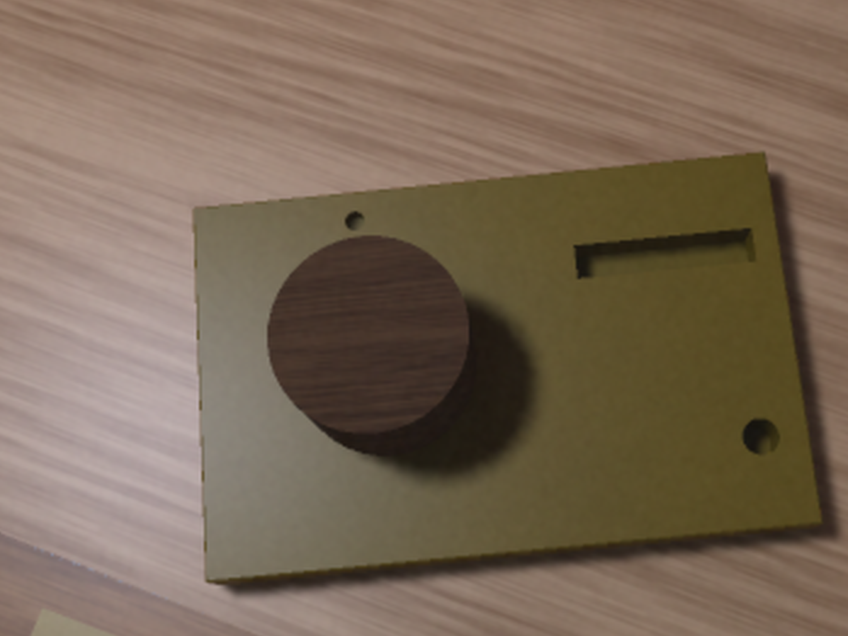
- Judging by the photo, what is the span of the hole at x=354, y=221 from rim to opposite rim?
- 0.2 in
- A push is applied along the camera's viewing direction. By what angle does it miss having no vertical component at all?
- 76°
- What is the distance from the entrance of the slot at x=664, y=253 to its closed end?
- 0.4 in
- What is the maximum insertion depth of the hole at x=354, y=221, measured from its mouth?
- 0.2 in
